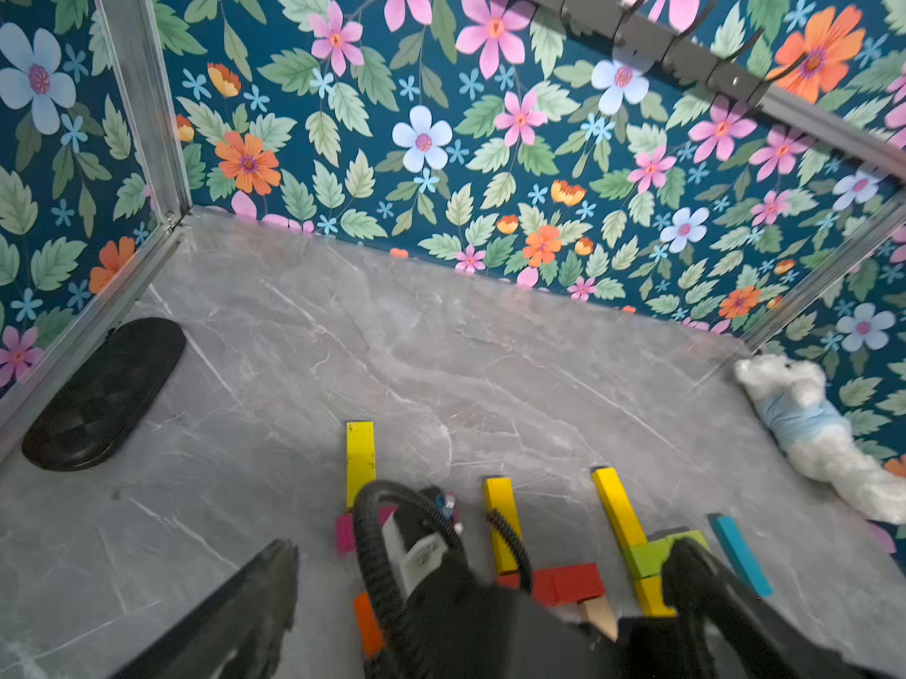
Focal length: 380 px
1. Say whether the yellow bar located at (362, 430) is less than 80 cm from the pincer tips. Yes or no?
Yes
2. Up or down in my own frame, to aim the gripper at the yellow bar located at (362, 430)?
Down
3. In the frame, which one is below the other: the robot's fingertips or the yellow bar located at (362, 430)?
The robot's fingertips
